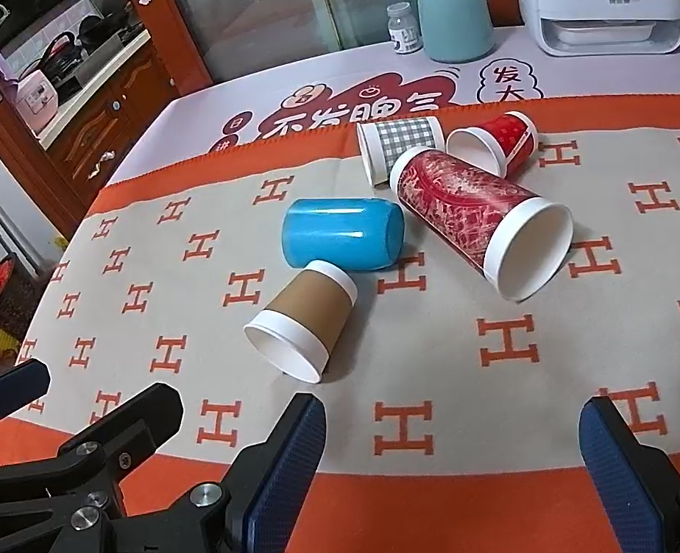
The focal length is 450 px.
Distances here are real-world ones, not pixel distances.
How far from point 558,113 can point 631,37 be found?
0.248 m

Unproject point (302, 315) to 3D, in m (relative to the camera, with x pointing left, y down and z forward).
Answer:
(0.031, 0.032, 0.375)

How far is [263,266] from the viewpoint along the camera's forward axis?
52.3 centimetres

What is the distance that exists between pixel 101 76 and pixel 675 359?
83.26 inches

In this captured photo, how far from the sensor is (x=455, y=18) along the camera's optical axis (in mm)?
616

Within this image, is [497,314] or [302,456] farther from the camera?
[497,314]

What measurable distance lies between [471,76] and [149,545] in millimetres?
716

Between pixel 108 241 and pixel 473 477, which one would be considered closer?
pixel 473 477

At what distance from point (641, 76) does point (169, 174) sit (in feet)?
2.615

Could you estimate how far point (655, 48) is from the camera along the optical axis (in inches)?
21.40

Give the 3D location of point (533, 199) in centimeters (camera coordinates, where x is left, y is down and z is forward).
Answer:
(-15.2, -6.3, 33.4)

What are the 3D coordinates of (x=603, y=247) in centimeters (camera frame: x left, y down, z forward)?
(-25.0, -3.0, 37.9)

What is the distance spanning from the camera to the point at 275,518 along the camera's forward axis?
0.089m

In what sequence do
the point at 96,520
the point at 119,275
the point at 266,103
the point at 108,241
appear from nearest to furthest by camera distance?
the point at 96,520 < the point at 119,275 < the point at 108,241 < the point at 266,103

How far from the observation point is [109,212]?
0.774 meters

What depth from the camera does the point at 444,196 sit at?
1.278ft

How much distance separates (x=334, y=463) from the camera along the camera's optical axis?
0.353 m

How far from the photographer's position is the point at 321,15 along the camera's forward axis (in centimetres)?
85.5

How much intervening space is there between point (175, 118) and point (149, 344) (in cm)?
61.6

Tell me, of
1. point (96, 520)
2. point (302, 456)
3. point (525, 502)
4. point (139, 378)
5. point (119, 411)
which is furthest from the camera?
point (139, 378)

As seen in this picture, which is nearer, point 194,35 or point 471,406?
point 471,406

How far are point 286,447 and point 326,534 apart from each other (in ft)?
0.878

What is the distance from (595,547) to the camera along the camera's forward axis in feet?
0.778
